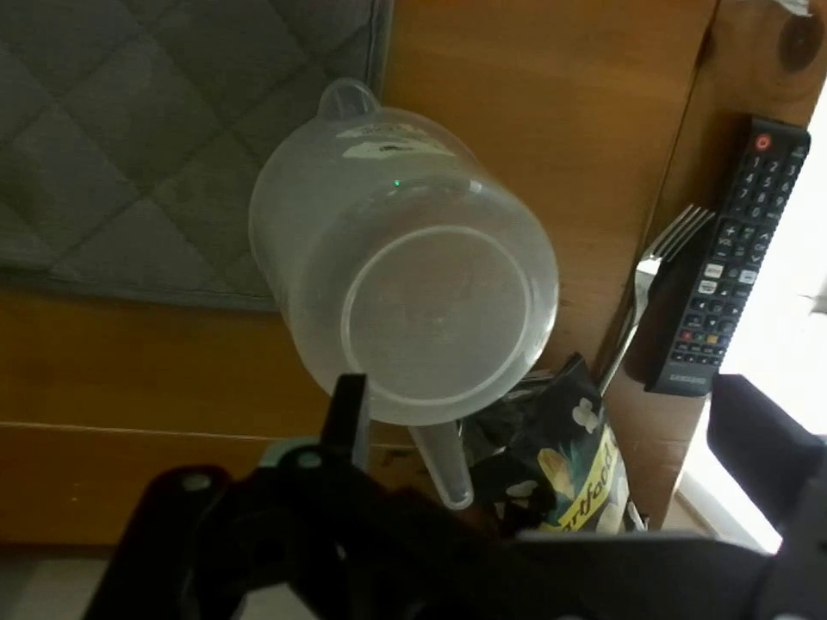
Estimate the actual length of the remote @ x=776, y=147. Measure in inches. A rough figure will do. Probably 7 in.
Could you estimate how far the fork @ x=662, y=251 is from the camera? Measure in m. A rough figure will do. 0.38 m or so.
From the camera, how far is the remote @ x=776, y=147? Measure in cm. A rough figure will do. I'd say 35 cm.
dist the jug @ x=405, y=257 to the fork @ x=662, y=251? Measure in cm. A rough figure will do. Roughly 23 cm in a straight line.
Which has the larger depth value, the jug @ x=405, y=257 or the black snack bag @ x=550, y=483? I think the black snack bag.
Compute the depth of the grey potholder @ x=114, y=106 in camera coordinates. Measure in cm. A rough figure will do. I'd say 30 cm.
